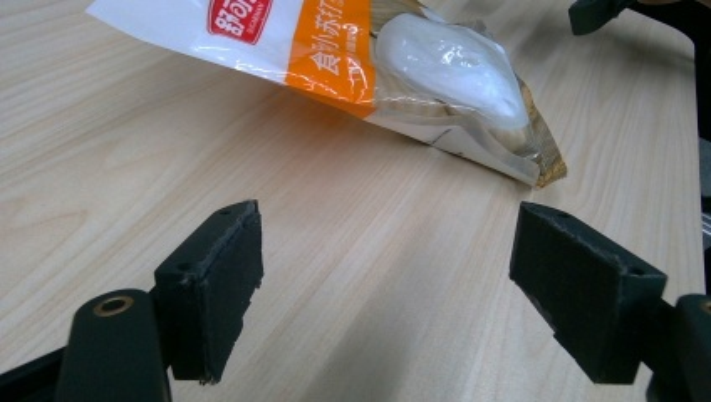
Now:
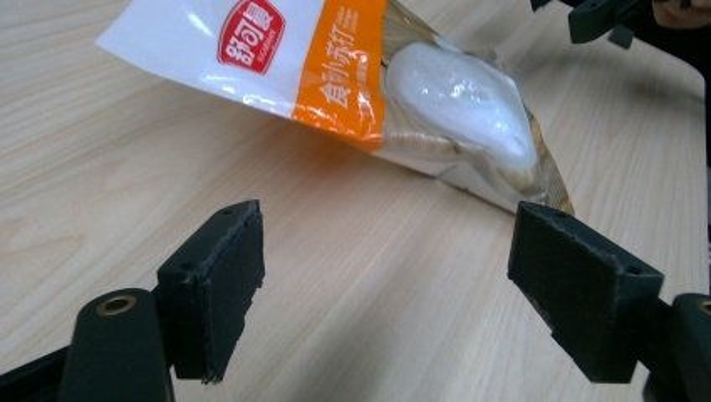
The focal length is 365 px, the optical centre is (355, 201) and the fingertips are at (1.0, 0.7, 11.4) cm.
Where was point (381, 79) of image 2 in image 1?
[371, 49]
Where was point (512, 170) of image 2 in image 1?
[503, 130]
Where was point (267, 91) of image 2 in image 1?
[258, 60]
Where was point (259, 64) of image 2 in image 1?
[249, 35]
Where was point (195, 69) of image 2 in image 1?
[186, 39]
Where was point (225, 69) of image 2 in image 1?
[216, 39]
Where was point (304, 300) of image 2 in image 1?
[305, 264]
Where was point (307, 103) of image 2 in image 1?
[299, 71]
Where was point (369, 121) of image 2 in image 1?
[361, 87]
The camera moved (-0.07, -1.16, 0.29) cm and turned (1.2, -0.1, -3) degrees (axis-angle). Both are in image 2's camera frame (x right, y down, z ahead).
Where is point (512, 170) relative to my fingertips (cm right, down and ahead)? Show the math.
Same point in image 1: (503, 130)
Lens distortion: small
Corrected for the turn = (503, 130) rotated by (-1.2, 0.1, 3) degrees = (507, 146)
Disparity in y = 146 − 170 = -24 px
Pixels from centre = 146 − 201 = -55 px
Depth = (focal length × move down − pixels from centre × move ahead) ÷ disparity = (365 × (-1.16) − (-55) × 0.29) ÷ (-24) = (-423.4 − (-15.95)) ÷ (-24) = -407.45 ÷ (-24) = 17.0 cm
Right of the camera = (x − centre x) × depth ÷ focal length = (512 − 355) × 17.0 ÷ 365 = 7.3 cm
Down from the camera = (y − centre y) × depth ÷ focal length = (170 − 201) × 17.0 ÷ 365 = -1.4 cm
From the fingertips = (right, down, depth) − fingertips = (7.3, -1.4, 17.0) − (1.0, 0.7, 11.4) = (6.3, -2.1, 5.6) cm
Would closing now pinch that exact spot? no
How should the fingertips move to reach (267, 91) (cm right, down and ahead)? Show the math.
Same point in image 1: (258, 60)
Lens distortion: small
Corrected for the turn = (258, 60) rotated by (-1.2, 0.1, 3) degrees = (267, 64)
Disparity in y = 64 − 91 = -27 px
Pixels from centre = 64 − 201 = -137 px
Depth = (focal length × move down − pixels from centre × move ahead) ÷ disparity = (365 × (-1.16) − (-137) × 0.29) ÷ (-27) = (-423.4 − (-39.73)) ÷ (-27) = -383.67 ÷ (-27) = 14.2 cm
Right of the camera = (x − centre x) × depth ÷ focal length = (267 − 355) × 14.2 ÷ 365 = -3.4 cm
Down from the camera = (y − centre y) × depth ÷ focal length = (91 − 201) × 14.2 ÷ 365 = -4.3 cm
From the fingertips = (right, down, depth) − fingertips = (-3.4, -4.3, 14.2) − (1.0, 0.7, 11.4) = (-4.4, -5.0, 2.8) cm
Would closing now pinch that exact spot? no
